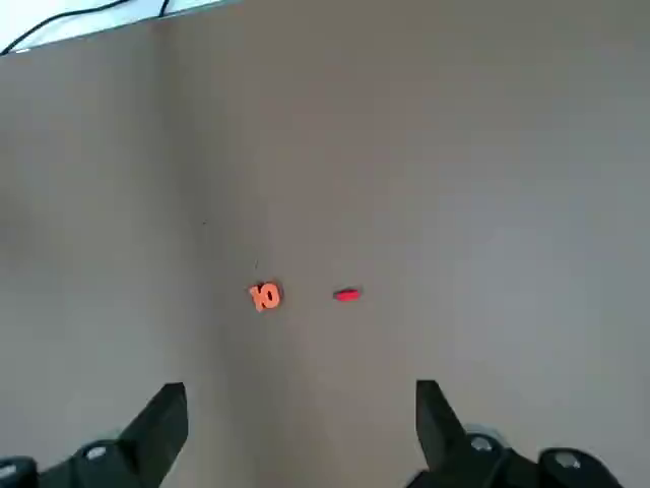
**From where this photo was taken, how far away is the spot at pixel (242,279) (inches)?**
23.6 in

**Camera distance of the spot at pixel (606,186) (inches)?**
23.5 in

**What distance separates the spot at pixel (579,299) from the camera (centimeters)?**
60.8 cm

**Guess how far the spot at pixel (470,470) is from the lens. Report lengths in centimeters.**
8.6 cm

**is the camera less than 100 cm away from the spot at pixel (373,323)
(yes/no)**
Yes

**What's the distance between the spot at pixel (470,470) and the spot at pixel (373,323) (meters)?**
0.526 m

